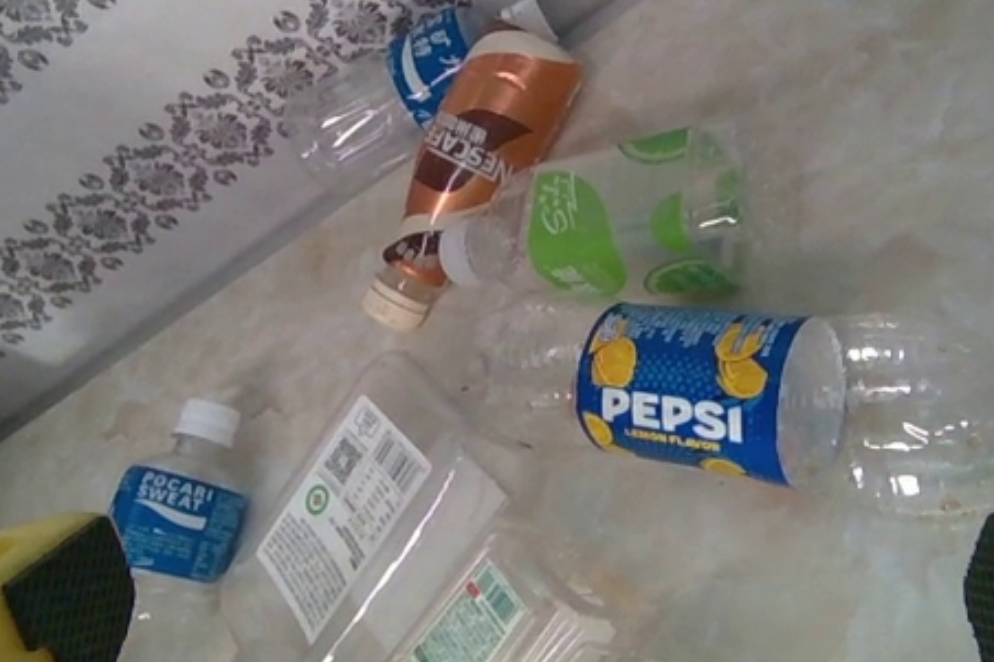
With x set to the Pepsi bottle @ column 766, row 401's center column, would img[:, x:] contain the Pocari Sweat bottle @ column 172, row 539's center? no
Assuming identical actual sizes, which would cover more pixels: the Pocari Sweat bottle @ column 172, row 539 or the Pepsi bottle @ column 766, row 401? the Pepsi bottle
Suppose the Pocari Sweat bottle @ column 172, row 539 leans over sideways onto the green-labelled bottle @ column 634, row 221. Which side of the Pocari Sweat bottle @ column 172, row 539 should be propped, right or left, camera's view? right
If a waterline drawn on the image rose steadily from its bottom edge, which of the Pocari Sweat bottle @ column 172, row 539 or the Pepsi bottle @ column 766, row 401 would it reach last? the Pepsi bottle
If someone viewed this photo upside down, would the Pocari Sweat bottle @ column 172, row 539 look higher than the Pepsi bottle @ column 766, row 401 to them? yes
